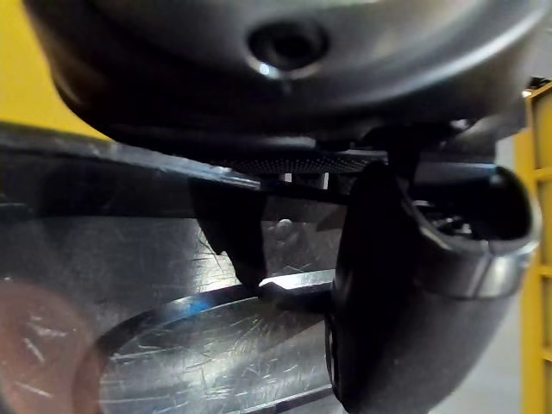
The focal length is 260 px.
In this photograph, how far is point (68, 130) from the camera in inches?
4.75

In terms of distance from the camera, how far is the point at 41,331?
0.064 meters

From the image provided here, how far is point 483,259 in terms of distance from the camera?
4.4cm

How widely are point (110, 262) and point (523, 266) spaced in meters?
0.091

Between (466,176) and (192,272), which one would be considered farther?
(192,272)

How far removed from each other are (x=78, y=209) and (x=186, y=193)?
0.080 feet

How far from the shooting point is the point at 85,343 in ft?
0.227

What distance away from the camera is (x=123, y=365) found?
75mm

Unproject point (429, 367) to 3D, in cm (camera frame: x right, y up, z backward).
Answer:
(3.2, -3.3, -5.9)

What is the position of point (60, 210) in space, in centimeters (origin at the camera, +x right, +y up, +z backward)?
(-5.3, 0.2, -6.0)

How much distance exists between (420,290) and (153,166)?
0.066 metres

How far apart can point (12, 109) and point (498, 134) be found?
0.177 metres

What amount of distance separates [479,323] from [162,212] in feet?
0.253

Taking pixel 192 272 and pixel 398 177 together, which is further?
pixel 192 272

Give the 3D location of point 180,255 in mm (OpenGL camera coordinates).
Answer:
(-31, -10, -75)

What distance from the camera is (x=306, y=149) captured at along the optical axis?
0.059 metres

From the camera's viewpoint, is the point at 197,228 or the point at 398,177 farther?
the point at 197,228

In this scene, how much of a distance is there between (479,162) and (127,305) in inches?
3.65

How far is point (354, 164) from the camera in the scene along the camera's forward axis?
0.224 ft

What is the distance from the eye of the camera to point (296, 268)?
0.319 feet

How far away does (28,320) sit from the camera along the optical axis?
0.062 meters
